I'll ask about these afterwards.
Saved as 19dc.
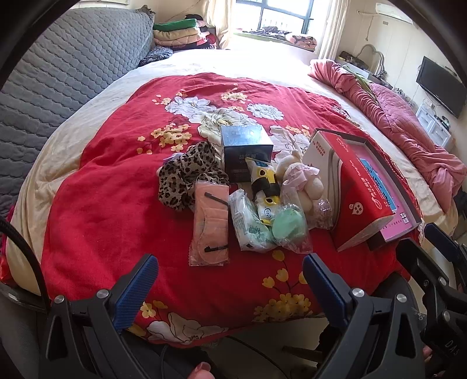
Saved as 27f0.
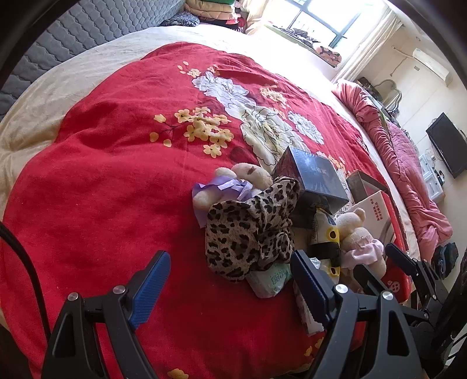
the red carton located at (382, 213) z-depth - 19.8 cm.
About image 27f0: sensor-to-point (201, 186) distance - 17.4 cm.
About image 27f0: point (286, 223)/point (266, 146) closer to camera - Point (286, 223).
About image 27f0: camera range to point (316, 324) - 12.4 cm.
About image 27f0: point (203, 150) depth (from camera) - 22.2 cm.
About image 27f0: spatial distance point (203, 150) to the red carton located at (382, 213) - 27.6 cm.
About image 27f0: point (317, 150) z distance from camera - 32.8 cm.
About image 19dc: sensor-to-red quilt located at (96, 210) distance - 21.6 cm.
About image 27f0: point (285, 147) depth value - 29.3 cm.
